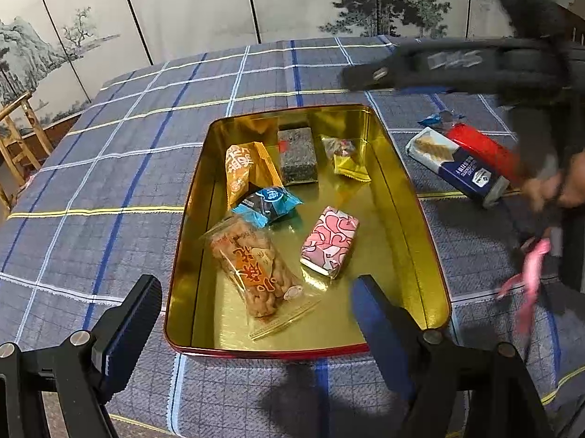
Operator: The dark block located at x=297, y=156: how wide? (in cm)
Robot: 3.5 cm
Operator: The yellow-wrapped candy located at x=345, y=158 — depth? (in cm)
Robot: 26.5 cm
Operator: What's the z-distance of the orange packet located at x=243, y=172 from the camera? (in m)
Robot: 0.261 m
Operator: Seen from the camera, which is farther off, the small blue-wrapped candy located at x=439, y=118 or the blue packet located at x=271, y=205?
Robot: The small blue-wrapped candy
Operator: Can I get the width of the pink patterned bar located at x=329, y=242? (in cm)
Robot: 3.3 cm
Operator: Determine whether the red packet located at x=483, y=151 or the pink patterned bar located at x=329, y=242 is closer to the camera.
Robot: The pink patterned bar
